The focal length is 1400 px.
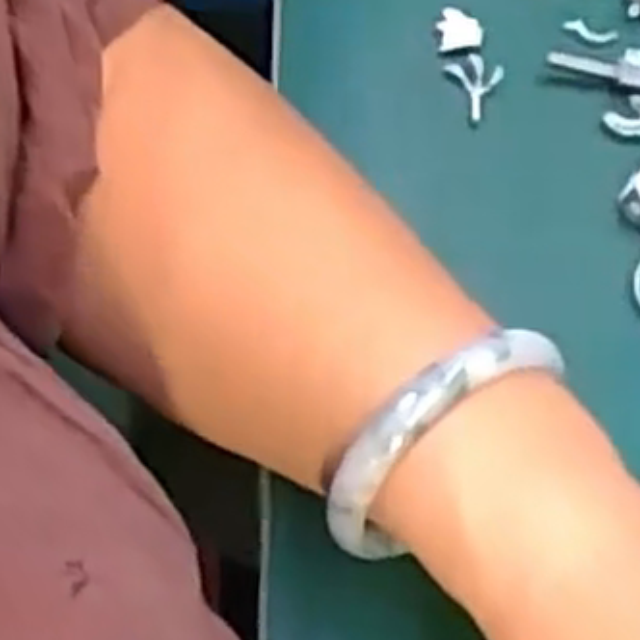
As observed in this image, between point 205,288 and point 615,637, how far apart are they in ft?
0.43

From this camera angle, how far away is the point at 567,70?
17.02 inches

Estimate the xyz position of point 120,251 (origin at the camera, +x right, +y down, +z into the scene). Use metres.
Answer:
(-0.048, -0.016, 0.341)

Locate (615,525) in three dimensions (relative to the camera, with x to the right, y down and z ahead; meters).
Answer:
(0.062, 0.043, 0.288)

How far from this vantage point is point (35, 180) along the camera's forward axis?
1.057ft

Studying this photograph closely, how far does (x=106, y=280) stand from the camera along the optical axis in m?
0.34

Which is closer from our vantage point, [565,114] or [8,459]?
[8,459]

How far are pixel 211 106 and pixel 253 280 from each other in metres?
0.05

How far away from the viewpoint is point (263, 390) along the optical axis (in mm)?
342

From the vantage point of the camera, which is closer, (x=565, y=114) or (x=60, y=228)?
(x=60, y=228)

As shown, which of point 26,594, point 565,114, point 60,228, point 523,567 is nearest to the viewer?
point 26,594

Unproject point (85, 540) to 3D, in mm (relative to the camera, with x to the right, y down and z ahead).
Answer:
(-42, 40, 251)

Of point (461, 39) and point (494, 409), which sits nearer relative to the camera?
point (494, 409)

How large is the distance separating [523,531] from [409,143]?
0.17m

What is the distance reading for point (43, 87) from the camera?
32.0 cm

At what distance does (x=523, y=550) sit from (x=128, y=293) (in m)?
0.12

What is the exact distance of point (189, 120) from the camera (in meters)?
0.35

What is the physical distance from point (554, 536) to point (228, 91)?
0.14 m

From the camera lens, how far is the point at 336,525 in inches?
12.50

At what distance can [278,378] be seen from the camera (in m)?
0.34

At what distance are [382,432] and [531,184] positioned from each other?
0.462 feet

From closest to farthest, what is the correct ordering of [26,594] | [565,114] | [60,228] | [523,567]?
[26,594] < [523,567] < [60,228] < [565,114]

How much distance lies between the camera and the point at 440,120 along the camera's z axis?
430 millimetres
